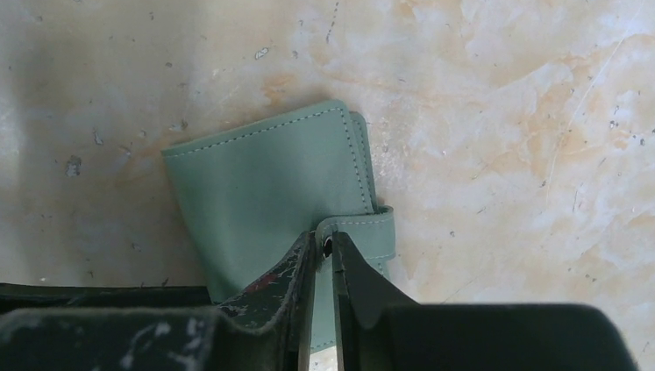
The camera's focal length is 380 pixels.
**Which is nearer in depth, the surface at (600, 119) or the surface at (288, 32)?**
the surface at (288, 32)

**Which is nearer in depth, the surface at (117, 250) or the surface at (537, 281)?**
the surface at (117, 250)

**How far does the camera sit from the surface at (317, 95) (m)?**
0.16 metres

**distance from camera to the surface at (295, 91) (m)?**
0.15 metres

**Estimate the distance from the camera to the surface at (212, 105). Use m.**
0.15 metres

